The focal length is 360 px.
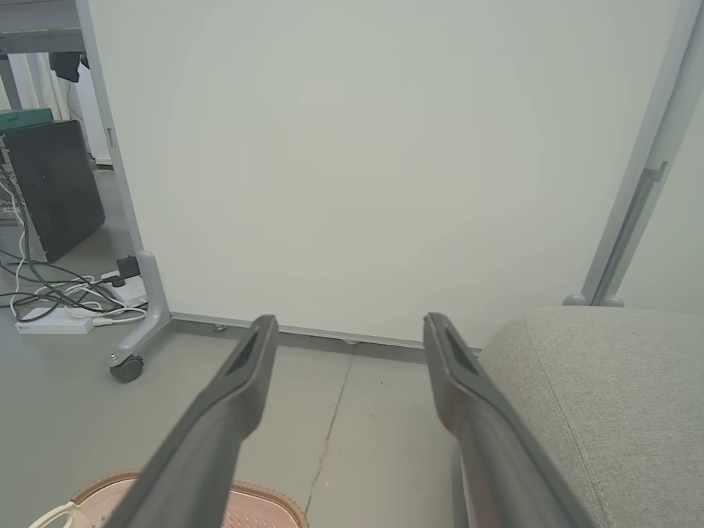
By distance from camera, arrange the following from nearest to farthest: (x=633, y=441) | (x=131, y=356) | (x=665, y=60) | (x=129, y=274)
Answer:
1. (x=633, y=441)
2. (x=665, y=60)
3. (x=131, y=356)
4. (x=129, y=274)

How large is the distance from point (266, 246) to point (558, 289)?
0.582 meters

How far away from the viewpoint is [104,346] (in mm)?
838

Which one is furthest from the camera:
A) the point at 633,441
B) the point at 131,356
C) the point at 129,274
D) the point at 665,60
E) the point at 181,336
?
the point at 129,274

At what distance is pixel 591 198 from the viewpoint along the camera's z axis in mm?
626

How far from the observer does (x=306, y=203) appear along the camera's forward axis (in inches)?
27.17

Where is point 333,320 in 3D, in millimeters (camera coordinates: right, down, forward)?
(-43, 126, 808)

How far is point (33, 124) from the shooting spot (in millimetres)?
1221

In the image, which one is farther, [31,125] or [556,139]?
[31,125]

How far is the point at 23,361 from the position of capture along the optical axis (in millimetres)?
775

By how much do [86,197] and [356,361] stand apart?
1397 millimetres

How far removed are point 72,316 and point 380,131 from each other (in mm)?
901

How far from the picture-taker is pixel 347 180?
65.9 centimetres

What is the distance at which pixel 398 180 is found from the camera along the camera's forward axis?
65.0cm

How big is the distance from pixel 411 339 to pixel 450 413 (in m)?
0.739

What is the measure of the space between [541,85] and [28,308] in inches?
50.61

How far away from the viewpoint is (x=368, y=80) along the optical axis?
58.1 cm

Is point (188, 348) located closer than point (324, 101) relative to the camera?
No

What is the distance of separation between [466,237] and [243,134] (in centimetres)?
44.7

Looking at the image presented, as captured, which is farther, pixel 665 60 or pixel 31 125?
pixel 31 125

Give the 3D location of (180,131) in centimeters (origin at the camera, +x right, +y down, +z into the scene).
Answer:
(-31.4, -24.2, 65.4)

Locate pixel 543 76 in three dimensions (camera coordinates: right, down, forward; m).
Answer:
(0.290, -0.285, 0.551)

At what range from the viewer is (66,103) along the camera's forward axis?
1.652 m
